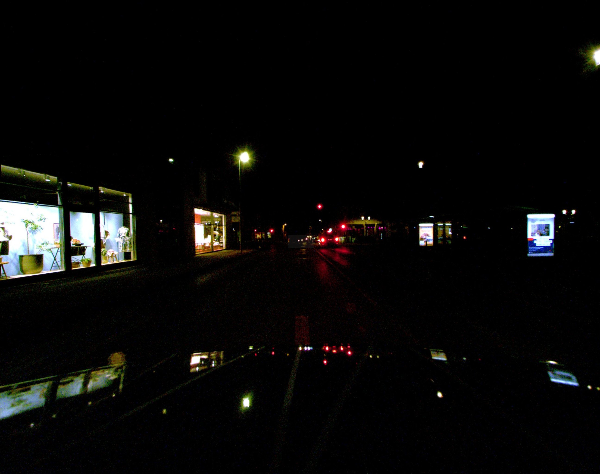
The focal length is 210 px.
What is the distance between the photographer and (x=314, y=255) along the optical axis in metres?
17.3

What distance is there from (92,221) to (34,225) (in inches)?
77.0

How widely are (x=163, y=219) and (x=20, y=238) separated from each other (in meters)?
7.57

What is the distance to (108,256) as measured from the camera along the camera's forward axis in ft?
30.0

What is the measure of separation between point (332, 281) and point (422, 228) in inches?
548

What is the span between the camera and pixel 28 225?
21.8ft

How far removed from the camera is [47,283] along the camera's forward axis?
6784 millimetres

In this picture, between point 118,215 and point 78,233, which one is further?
point 118,215

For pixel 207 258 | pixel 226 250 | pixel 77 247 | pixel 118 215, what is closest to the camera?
pixel 77 247

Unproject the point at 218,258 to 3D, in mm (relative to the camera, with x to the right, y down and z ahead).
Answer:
(-5740, 1335, 14580)

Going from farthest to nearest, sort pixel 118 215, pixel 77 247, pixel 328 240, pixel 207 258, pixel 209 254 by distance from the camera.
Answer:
pixel 328 240 → pixel 209 254 → pixel 207 258 → pixel 118 215 → pixel 77 247

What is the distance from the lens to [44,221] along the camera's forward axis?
23.4 ft

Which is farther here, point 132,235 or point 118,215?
point 132,235

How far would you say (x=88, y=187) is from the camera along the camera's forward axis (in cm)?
805

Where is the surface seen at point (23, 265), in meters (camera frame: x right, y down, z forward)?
(-8.59, 0.81, 6.51)

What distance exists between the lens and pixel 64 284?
6914 mm

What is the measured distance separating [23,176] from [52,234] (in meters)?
2.09

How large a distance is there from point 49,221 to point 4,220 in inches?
43.8

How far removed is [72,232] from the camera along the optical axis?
8246 millimetres

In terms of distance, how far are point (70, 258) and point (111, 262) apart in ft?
5.85

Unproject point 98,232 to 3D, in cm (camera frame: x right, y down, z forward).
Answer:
(-819, -26, 851)

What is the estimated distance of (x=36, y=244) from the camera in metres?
7.18

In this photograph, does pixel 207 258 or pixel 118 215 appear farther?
pixel 207 258
